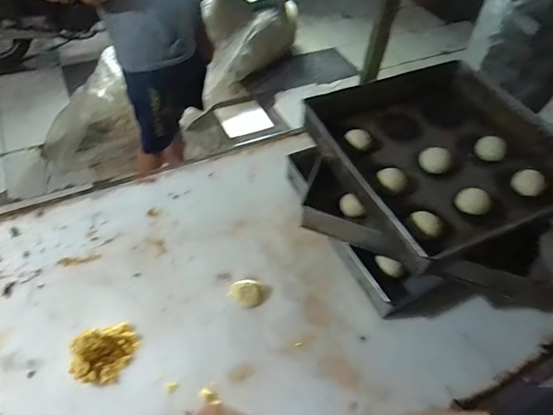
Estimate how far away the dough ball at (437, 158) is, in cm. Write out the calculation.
Edges: (418, 160), (452, 160)
Physical size ≈ 6.7 cm
Size in pixels = 452 - 418 = 34 px
Focal length ≈ 400 px
Depth = focal length × physical size / size in pixels = 400 × 6.7 / 34 = 78.8 cm
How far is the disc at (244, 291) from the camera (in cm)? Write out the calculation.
Edges: (228, 293), (264, 293)
Physical size ≈ 6.8 cm
Size in pixels = 264 - 228 = 36 px
Depth = focal length × physical size / size in pixels = 400 × 6.8 / 36 = 75.6 cm
